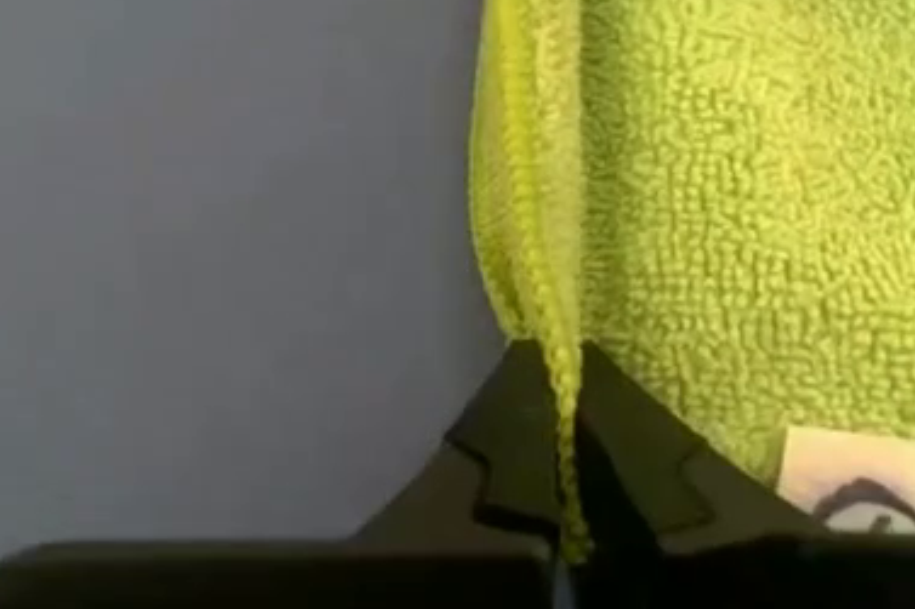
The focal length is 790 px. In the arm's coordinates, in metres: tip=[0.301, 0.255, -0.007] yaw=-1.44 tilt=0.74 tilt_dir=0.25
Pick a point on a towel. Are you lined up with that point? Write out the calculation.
Towel: pixel (855, 173)
Going straight down, the gripper lands at: (541, 380)
Gap right in the image ≈ 0.049 m
Gap up in the image ≈ 0.032 m
Image right, in the arm's axes = (cos(yaw), sin(yaw)) = (cos(-1.44), sin(-1.44)) = (0.130, -0.991)
Image up, in the arm's axes = (-sin(yaw), cos(yaw)) = (0.991, 0.130)
Move = gap right · image right + gap up · image up = 0.049 · (0.130, -0.991) + 0.032 · (0.991, 0.130) = (0.038, -0.044) m
New position = tip + move = (0.301, 0.255) + (0.038, -0.044) = (0.339, 0.211) m
Length of the move = √(0.038² + (-0.044)²) = 0.058 m
Lined up (within 0.02 m)? 0.058 ≥ 0.02, so no
